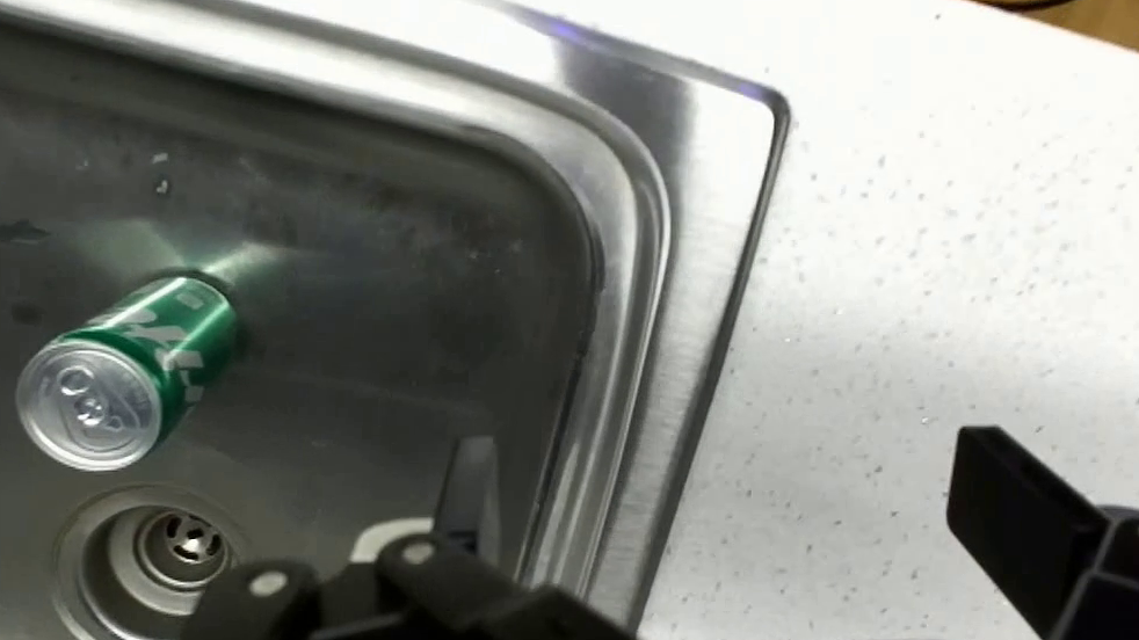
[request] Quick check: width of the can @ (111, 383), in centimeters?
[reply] Close to 5.7 centimeters.
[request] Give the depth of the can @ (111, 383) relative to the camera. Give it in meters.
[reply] The camera is 0.325 meters from the can @ (111, 383).
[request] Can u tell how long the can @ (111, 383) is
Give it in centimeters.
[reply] It's 10.6 centimeters long.
